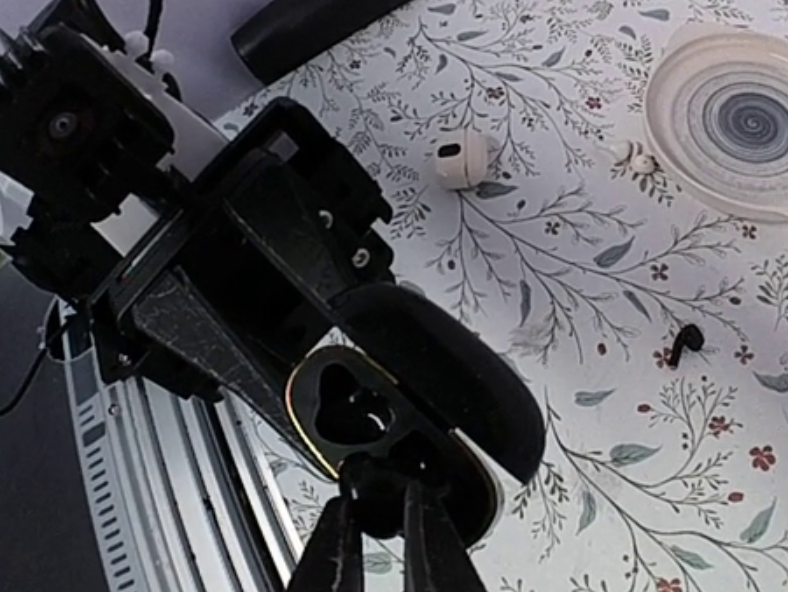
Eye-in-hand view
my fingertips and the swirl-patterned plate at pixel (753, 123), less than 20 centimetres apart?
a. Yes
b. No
b
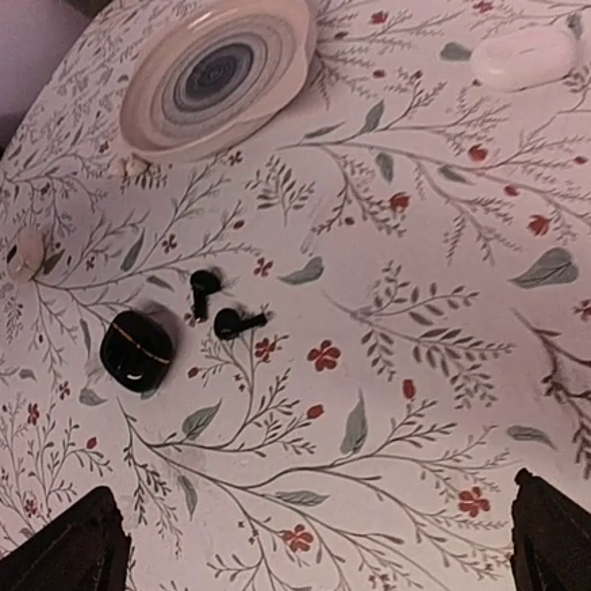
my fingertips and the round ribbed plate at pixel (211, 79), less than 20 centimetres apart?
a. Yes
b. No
b
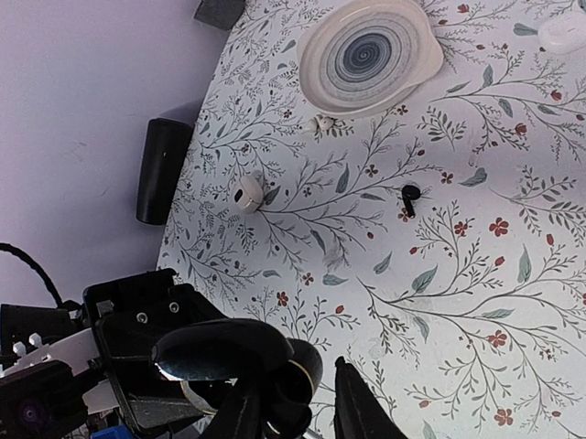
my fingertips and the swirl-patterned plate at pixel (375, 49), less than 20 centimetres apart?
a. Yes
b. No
b
